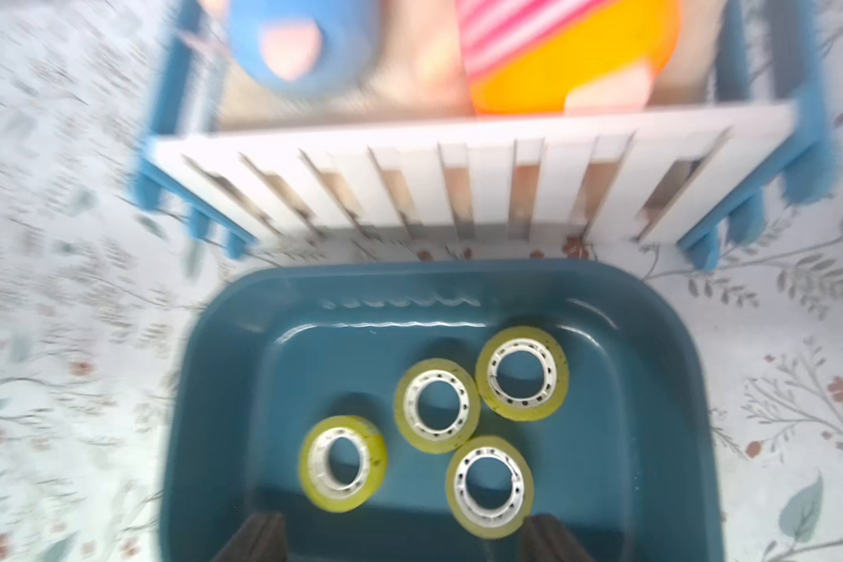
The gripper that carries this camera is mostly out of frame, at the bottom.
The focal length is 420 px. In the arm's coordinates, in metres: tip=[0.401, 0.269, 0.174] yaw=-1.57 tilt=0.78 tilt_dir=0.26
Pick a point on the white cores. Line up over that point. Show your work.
White cores: at (488, 486)
Going straight down, the gripper lands at: (465, 480)
Offset right in the picture ≈ 0.012 m
Offset up in the picture ≈ -0.004 m
Picture right, in the arm's axes = (cos(yaw), sin(yaw)) = (cos(-1.57), sin(-1.57)) = (0.001, -1.000)
Picture up, in the arm's axes = (-sin(yaw), cos(yaw)) = (1.000, 0.001)
Move = offset right * picture right + offset up * picture up = 0.012 * (0.001, -1.000) + (-0.004) * (1.000, 0.001) = (-0.004, -0.012) m
Goal = tip + move = (0.401, 0.269) + (-0.004, -0.012) = (0.397, 0.257) m
Distance to move = sqrt((-0.004)^2 + (-0.012)^2) = 0.013 m
Already lined up (within 0.02 m)? 0.013 < 0.02, so yes
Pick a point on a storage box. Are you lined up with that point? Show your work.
Storage box: at (209, 453)
Going straight down, the gripper lands at: (465, 480)
Offset right in the picture ≈ -0.138 m
Offset up in the picture ≈ 0.011 m
Picture right, in the arm's axes = (cos(yaw), sin(yaw)) = (cos(-1.57), sin(-1.57)) = (0.001, -1.000)
Picture up, in the arm's axes = (-sin(yaw), cos(yaw)) = (1.000, 0.001)
Move = offset right * picture right + offset up * picture up = -0.138 * (0.001, -1.000) + 0.011 * (1.000, 0.001) = (0.011, 0.138) m
Goal = tip + move = (0.401, 0.269) + (0.011, 0.138) = (0.412, 0.407) m
Distance to move = sqrt(0.011^2 + 0.138^2) = 0.138 m
Lined up (within 0.02 m)? 0.138 >= 0.02, so no
